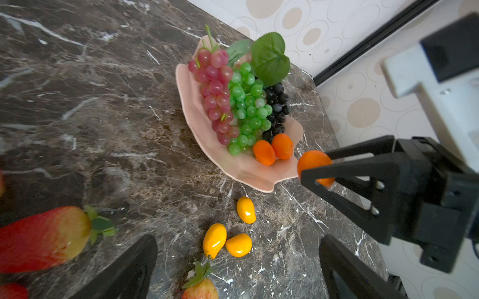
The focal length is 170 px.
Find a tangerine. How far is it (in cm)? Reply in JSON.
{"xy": [283, 146], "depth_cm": 28.9}
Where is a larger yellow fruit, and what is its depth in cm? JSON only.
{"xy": [215, 237], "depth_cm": 21.0}
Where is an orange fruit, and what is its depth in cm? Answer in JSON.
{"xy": [263, 151], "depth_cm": 27.8}
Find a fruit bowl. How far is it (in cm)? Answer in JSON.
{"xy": [242, 166], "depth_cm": 27.4}
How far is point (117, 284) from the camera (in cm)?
6.5
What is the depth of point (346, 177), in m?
0.143
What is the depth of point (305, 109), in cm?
55.6
